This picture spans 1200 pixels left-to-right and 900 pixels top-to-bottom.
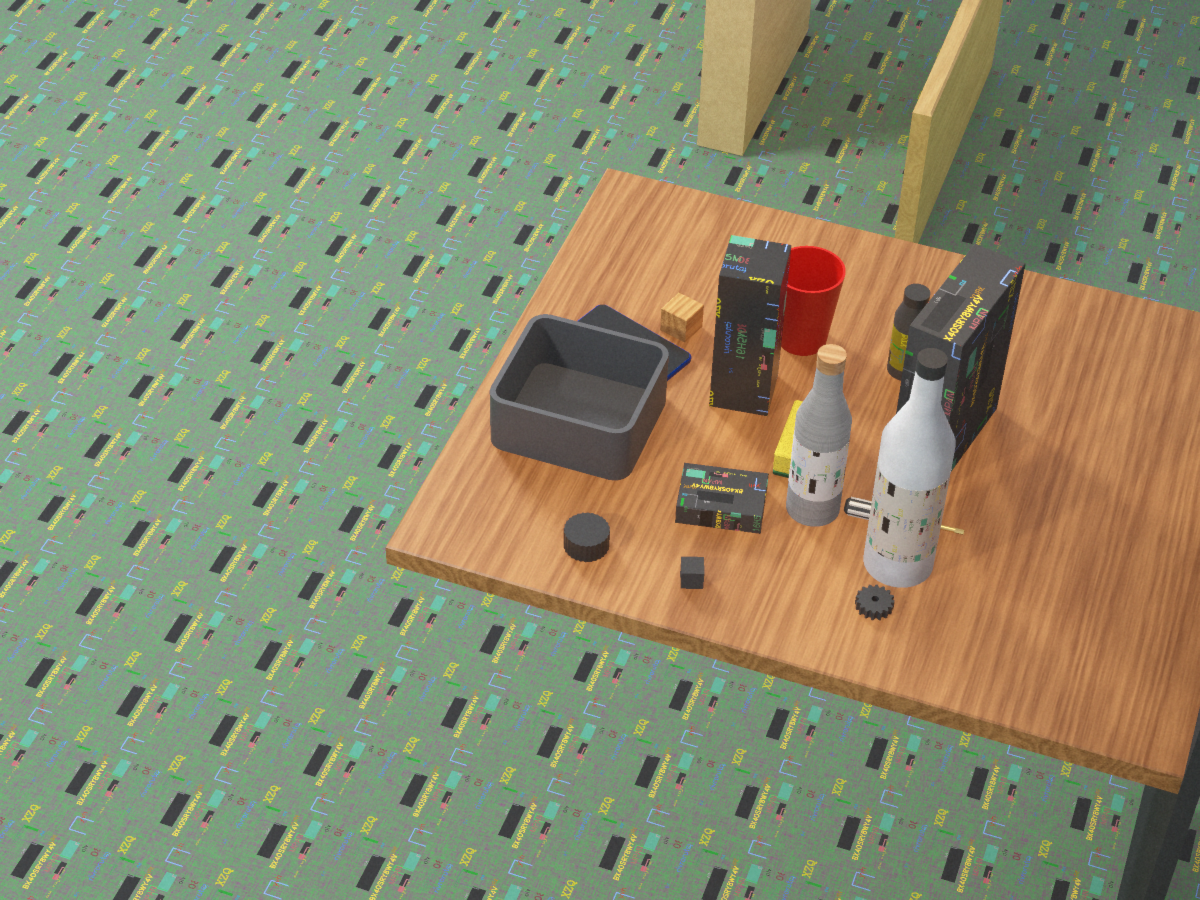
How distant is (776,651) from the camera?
2435 millimetres

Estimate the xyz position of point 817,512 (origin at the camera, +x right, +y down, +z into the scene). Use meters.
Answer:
(0.238, 0.068, 2.546)

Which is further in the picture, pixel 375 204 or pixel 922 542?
pixel 375 204

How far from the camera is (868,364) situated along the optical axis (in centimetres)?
274.9

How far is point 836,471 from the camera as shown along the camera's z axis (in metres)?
2.507

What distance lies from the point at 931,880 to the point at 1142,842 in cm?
46.3

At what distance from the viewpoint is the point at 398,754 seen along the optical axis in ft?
11.388

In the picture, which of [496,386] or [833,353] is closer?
[833,353]

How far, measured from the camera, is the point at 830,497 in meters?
2.534

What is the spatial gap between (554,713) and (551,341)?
0.979 meters

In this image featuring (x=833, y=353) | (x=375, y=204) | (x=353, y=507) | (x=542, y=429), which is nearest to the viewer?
(x=833, y=353)

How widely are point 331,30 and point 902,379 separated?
2.537 metres

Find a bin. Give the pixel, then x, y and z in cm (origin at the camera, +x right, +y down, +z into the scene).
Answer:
(579,396), at (-2.4, -6.2, 269.5)

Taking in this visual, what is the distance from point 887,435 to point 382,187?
220.1 cm

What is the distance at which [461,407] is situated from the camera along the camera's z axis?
3.997 meters

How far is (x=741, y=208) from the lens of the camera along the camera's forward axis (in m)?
2.948

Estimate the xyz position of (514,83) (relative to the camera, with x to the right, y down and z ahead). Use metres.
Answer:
(-0.171, -0.733, 4.656)

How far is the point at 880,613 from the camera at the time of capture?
2.460m
